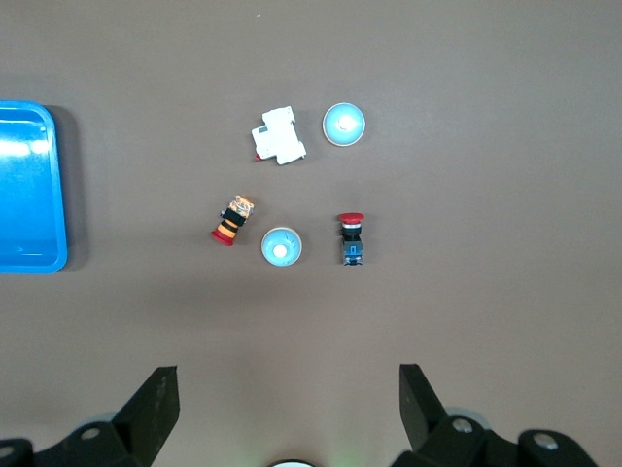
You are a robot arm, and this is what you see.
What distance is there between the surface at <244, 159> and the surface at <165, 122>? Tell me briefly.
My estimate is 0.133 metres.
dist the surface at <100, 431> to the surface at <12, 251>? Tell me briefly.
0.672 metres
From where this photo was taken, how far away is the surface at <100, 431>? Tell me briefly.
Maybe 0.105 metres.
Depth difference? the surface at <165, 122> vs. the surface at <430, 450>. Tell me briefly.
0.487 metres behind.
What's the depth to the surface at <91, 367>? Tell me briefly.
0.655 metres or so.
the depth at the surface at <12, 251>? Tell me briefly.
The surface at <12, 251> sits about 0.615 metres away.
